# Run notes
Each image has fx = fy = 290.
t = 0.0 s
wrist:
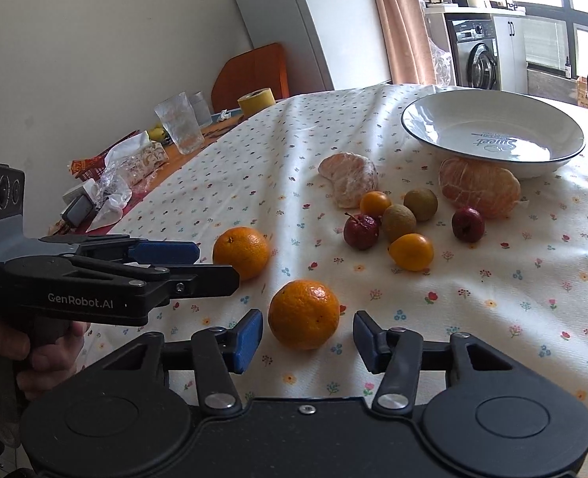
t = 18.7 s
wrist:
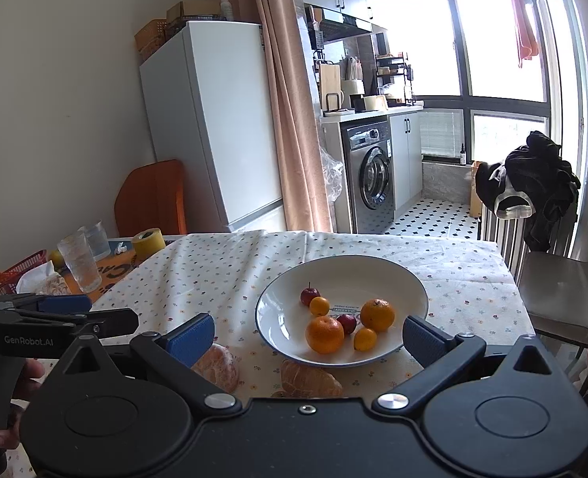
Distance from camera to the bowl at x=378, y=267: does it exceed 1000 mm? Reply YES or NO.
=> NO
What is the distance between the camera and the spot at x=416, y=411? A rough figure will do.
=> About 52 mm.
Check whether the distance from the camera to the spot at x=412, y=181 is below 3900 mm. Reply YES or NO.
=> YES
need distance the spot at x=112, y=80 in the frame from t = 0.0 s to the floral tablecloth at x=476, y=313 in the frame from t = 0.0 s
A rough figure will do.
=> 1504 mm
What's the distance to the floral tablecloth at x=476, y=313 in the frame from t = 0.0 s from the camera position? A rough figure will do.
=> It's 140 mm away.
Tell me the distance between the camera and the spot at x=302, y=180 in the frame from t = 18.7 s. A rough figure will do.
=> It's 1374 mm away.
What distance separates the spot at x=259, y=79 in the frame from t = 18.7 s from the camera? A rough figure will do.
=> Its depth is about 1171 mm.
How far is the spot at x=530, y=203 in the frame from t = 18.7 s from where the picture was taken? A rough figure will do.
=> I'd estimate 833 mm.
